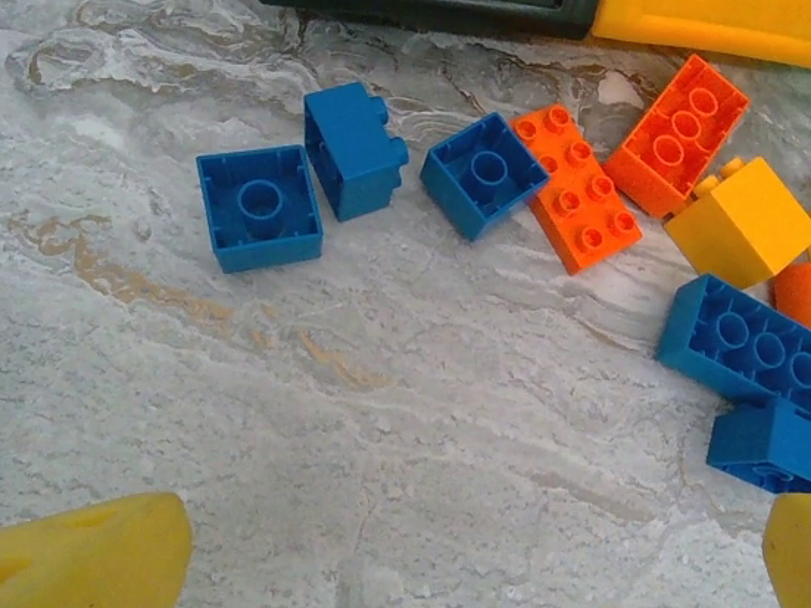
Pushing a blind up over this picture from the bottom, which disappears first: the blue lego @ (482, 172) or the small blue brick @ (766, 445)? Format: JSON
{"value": "the small blue brick"}

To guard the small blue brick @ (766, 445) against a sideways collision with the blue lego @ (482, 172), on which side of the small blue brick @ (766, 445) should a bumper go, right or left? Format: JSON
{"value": "left"}

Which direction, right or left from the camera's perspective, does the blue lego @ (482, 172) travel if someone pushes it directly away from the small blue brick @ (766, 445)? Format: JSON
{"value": "left"}

